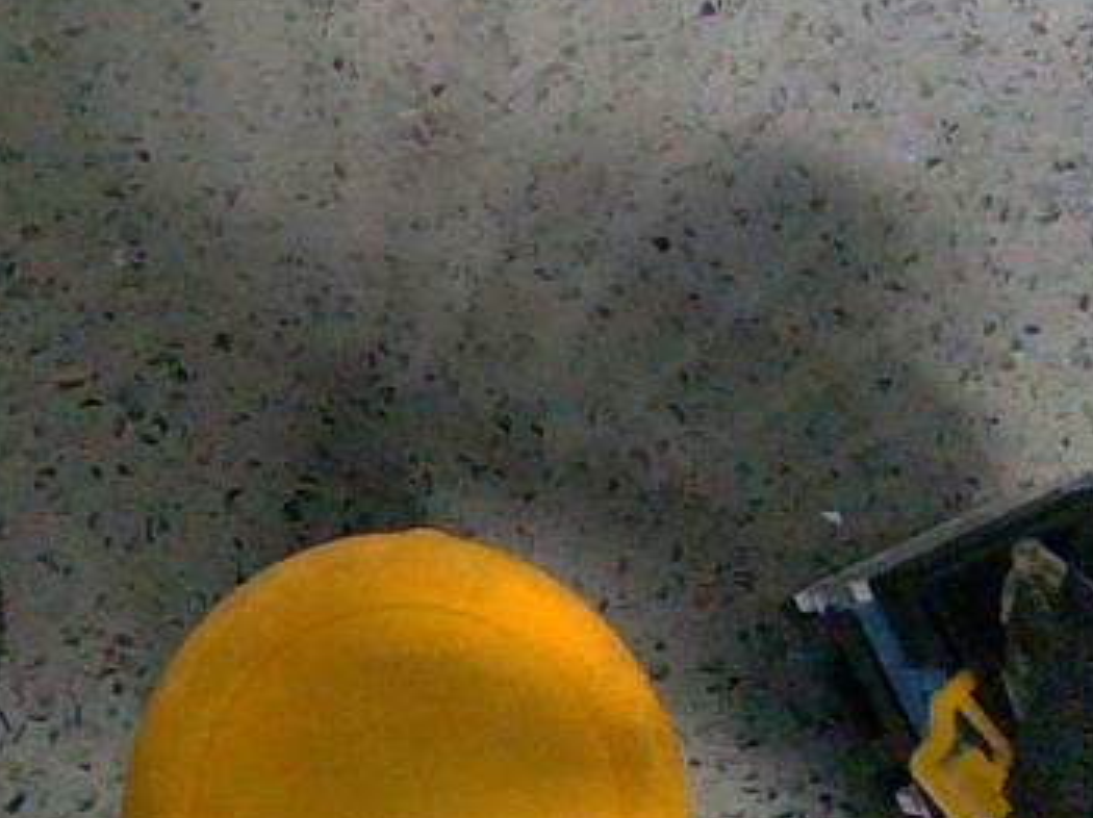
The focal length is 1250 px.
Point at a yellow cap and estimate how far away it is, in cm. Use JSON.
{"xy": [407, 803], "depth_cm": 7.7}
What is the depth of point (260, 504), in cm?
16.1
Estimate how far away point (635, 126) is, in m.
0.185
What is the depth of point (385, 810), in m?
0.077
